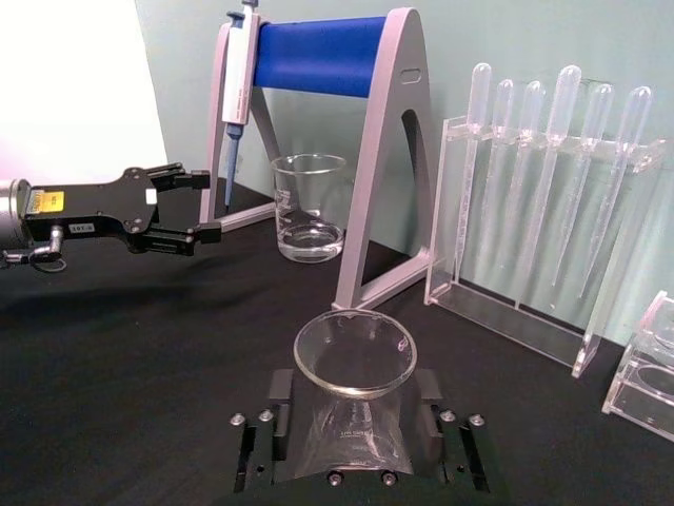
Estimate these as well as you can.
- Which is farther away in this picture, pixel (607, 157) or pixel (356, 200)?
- pixel (356, 200)
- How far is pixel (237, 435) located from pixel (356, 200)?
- around 27.1cm
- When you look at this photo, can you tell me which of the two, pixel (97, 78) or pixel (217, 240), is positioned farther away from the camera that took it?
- pixel (97, 78)
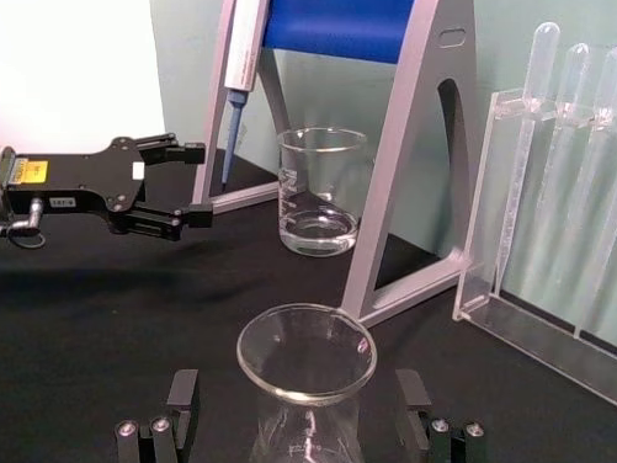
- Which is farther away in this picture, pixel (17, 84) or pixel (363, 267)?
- pixel (17, 84)
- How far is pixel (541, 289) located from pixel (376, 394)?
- around 18.7cm
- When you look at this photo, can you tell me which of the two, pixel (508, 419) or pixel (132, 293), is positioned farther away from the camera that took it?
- pixel (132, 293)
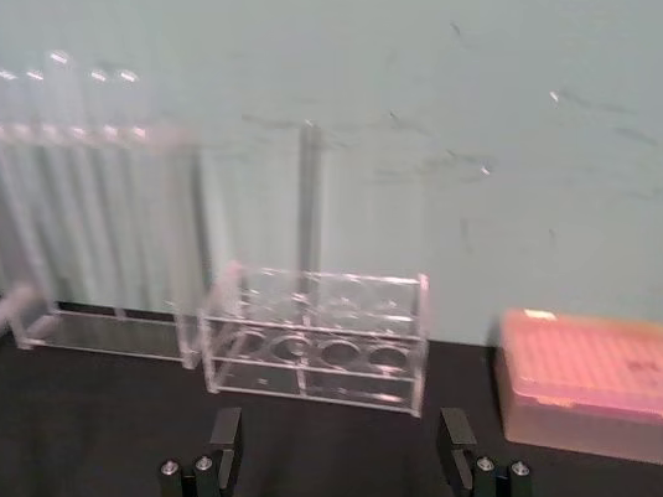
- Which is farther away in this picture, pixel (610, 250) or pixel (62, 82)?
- pixel (610, 250)
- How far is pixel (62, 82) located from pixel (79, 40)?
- around 6.7cm
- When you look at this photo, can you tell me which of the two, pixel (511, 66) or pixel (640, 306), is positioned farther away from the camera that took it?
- pixel (640, 306)
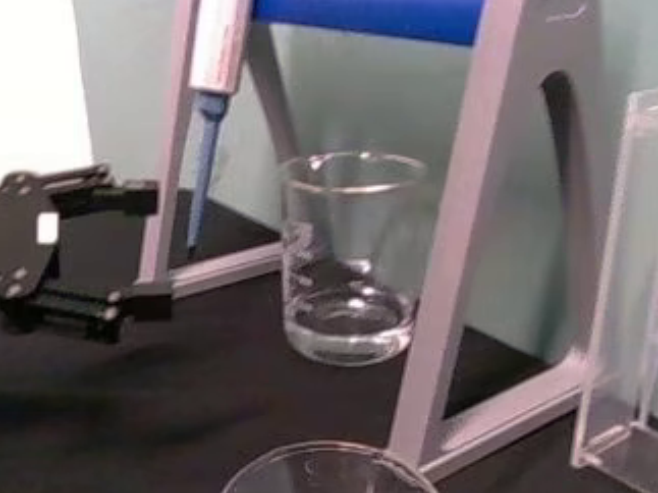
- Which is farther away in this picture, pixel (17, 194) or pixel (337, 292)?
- pixel (337, 292)
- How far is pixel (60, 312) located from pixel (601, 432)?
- around 27.3cm
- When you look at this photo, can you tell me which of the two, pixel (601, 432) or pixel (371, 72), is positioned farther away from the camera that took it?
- pixel (371, 72)
